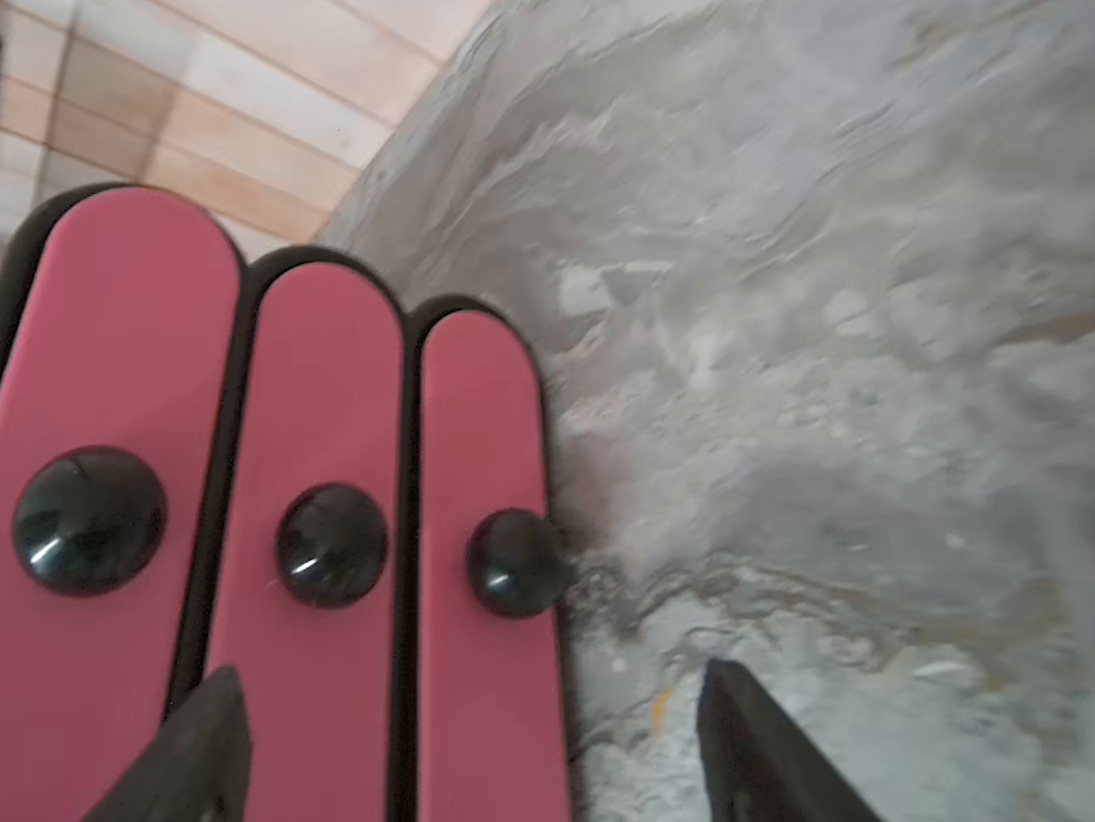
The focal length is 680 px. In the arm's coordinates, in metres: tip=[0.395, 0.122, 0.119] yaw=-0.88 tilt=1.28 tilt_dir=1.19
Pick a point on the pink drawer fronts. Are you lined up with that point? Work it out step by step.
Pink drawer fronts: pixel (326, 455)
Going straight down, the gripper lands at: (914, 726)
Error right in the picture ≈ -0.097 m
Error up in the picture ≈ 0.065 m
Picture right, in the arm's axes = (cos(yaw), sin(yaw)) = (cos(-0.88), sin(-0.88)) = (0.637, -0.771)
Picture up, in the arm's axes = (-sin(yaw), cos(yaw)) = (0.771, 0.637)
Move = error right * picture right + error up * picture up = -0.097 * (0.637, -0.771) + 0.065 * (0.771, 0.637) = (-0.012, 0.116) m
New position = tip + move = (0.395, 0.122) + (-0.012, 0.116) = (0.383, 0.238) m
Length of the move = sqrt((-0.012)^2 + 0.116^2) = 0.117 m
Lined up (within 0.02 m)? 0.117 >= 0.02, so no
